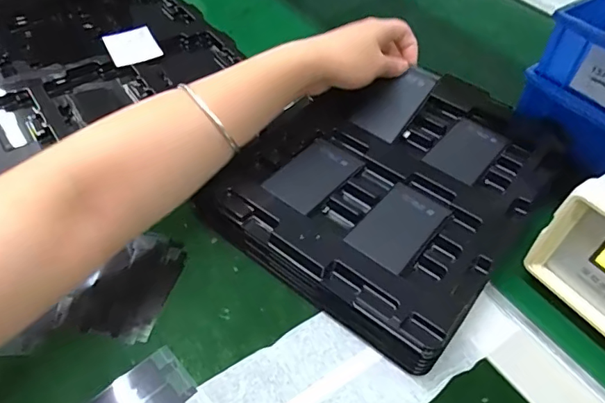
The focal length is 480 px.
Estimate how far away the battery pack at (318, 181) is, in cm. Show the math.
Endpoints: (282, 201), (342, 148)
Physical span ≈ 6.6 cm
Span in pixels = √((342 - 282)² + (201 - 148)²) = 80 px
Depth = focal length × physical span / span in pixels = 480 × 6.6 / 80 = 39.6 cm
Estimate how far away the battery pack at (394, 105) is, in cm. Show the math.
Endpoints: (418, 67), (372, 135)
Physical span ≈ 7.5 cm
Span in pixels = √((418 - 372)² + (135 - 67)²) = 82 px
Depth = focal length × physical span / span in pixels = 480 × 7.5 / 82 = 43.9 cm
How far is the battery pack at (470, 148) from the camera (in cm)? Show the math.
Endpoints: (486, 128), (447, 175)
Physical span ≈ 5.4 cm
Span in pixels = √((486 - 447)² + (175 - 128)²) = 61 px
Depth = focal length × physical span / span in pixels = 480 × 5.4 / 61 = 42.5 cm
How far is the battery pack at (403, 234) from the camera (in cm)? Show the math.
Endpoints: (424, 195), (373, 261)
Physical span ≈ 6.2 cm
Span in pixels = √((424 - 373)² + (261 - 195)²) = 83 px
Depth = focal length × physical span / span in pixels = 480 × 6.2 / 83 = 35.9 cm
